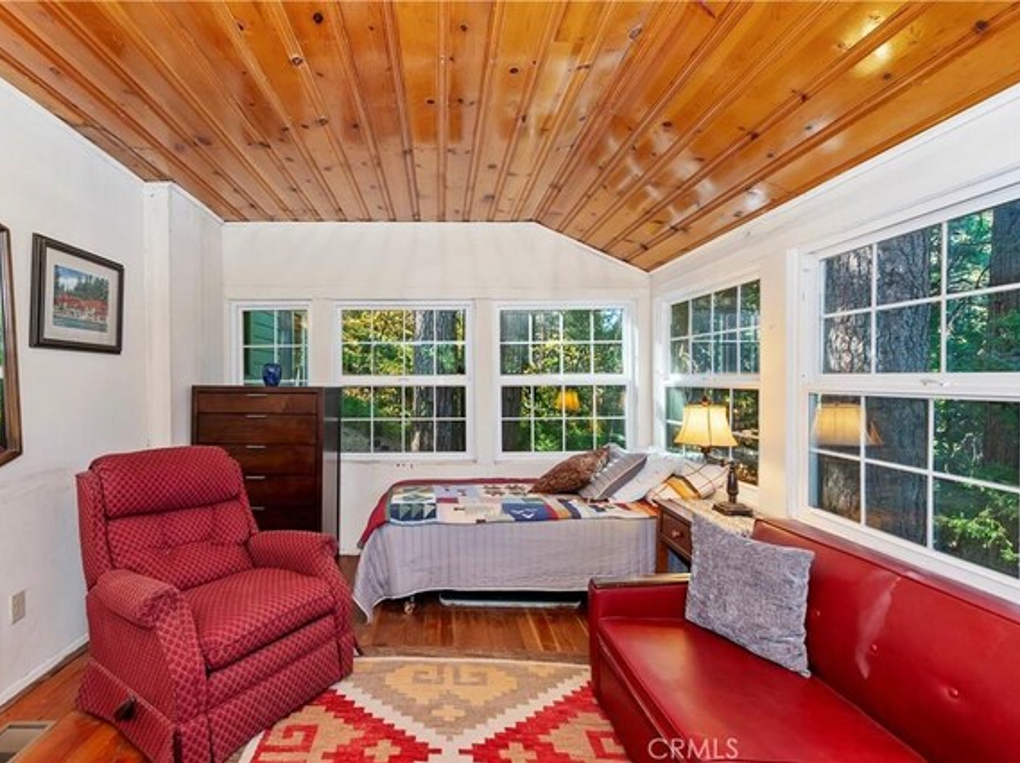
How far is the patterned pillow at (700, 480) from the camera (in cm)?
283.6
